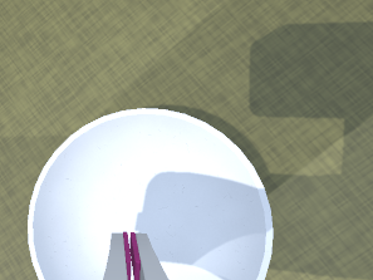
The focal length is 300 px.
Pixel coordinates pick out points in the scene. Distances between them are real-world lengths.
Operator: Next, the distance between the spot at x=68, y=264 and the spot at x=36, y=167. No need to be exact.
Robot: 0.06m
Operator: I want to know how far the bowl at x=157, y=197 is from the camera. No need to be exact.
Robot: 0.17m
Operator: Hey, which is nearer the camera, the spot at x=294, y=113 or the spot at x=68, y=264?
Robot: The spot at x=68, y=264
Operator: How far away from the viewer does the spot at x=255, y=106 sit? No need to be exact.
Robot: 0.19m
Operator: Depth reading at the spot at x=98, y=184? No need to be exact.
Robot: 0.17m
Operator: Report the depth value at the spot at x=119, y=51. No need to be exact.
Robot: 0.19m
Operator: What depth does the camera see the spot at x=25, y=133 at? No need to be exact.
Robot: 0.17m
